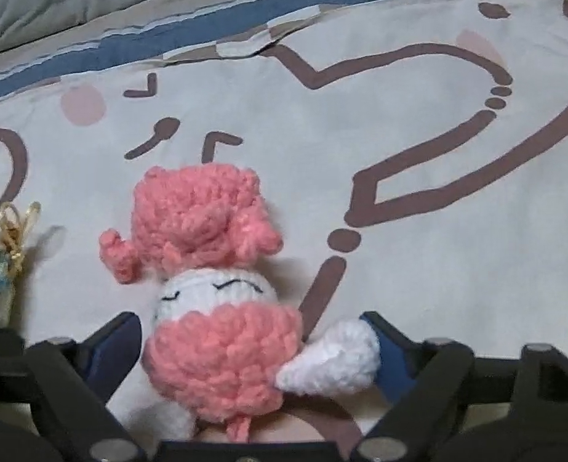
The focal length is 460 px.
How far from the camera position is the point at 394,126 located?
233 mm

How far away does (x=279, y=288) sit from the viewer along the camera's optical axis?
0.623 feet

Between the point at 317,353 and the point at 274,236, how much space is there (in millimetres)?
43

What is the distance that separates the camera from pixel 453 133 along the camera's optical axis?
223 mm

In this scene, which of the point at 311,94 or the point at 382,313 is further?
the point at 311,94

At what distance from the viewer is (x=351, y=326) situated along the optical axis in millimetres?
129

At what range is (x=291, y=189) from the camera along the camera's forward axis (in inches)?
8.66

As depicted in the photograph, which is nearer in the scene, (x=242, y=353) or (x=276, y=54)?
(x=242, y=353)

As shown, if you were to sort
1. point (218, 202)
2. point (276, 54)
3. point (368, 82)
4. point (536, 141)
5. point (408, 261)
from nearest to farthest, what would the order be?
point (218, 202) → point (408, 261) → point (536, 141) → point (368, 82) → point (276, 54)

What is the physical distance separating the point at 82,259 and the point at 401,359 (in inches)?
6.59

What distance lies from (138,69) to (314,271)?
0.193 m

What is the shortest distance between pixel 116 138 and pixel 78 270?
0.300 ft

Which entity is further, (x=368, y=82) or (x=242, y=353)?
(x=368, y=82)

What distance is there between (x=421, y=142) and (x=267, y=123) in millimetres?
85

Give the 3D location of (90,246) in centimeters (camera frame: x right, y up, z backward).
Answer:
(-9.7, -0.9, -21.7)

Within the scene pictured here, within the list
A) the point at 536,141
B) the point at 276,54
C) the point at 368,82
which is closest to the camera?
the point at 536,141

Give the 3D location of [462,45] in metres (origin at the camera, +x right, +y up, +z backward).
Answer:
(0.118, 0.118, -0.265)

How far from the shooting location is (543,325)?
0.154 m

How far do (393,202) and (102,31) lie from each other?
330 mm

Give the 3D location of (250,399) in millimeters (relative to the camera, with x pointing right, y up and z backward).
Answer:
(-10, -52, -136)

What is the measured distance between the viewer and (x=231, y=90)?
271 mm

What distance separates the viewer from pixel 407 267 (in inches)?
7.20

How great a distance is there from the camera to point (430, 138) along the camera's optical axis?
0.224 meters
